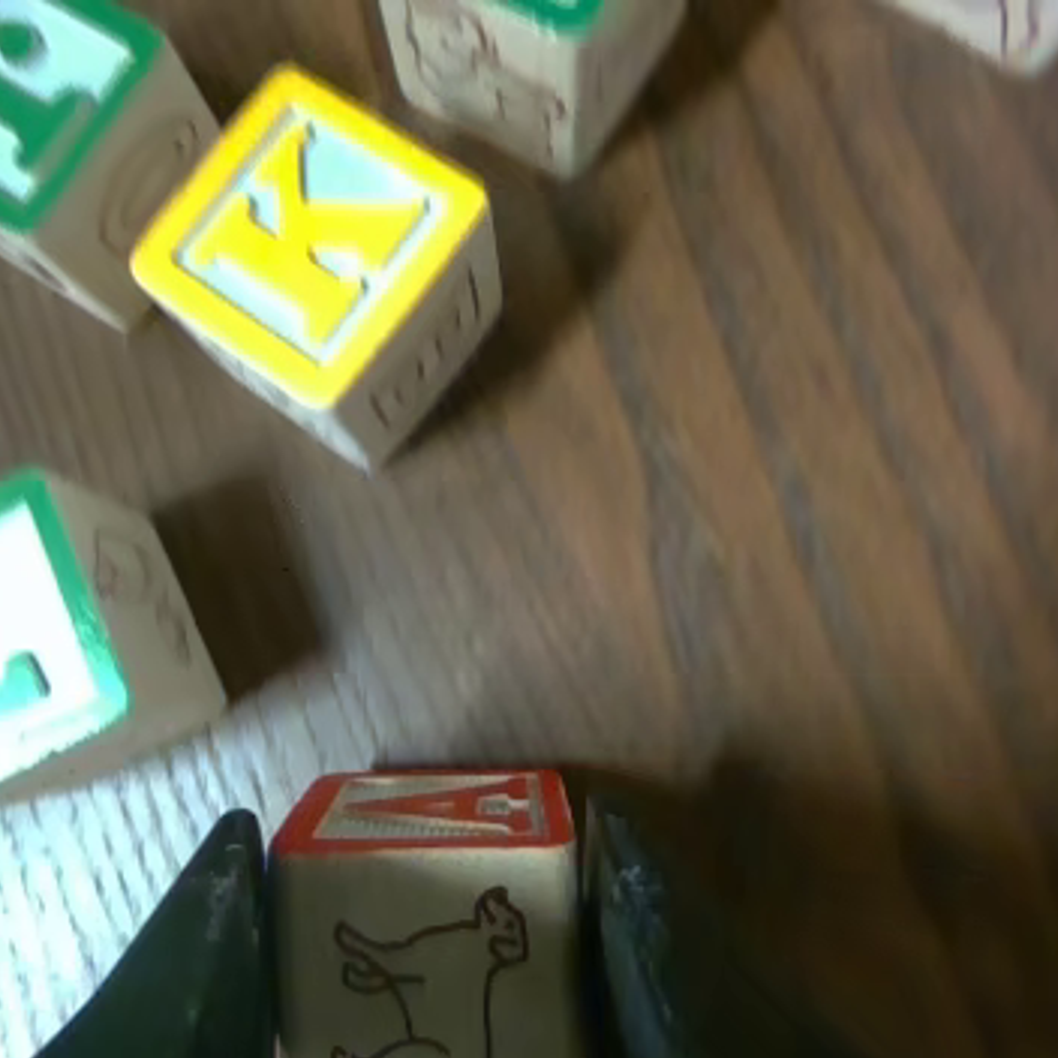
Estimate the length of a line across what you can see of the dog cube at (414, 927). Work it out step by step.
Physical size ≈ 2.7 cm
Opposite edges: (277, 930), (575, 924)
Apparent size = √((575 − 277)² + (930 − 924)²) = 298 px
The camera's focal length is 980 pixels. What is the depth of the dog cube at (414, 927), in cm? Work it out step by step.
Distance = focal length × physical size ÷ apparent size = 980 × 2.7 ÷ 298 = 8.9 cm
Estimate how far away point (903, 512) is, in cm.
12.0
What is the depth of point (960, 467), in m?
0.12
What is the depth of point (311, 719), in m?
0.13
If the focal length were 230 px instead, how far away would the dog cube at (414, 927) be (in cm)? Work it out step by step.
Distance = focal length × physical size ÷ apparent size = 230 × 2.7 ÷ 298 = 2.1 cm
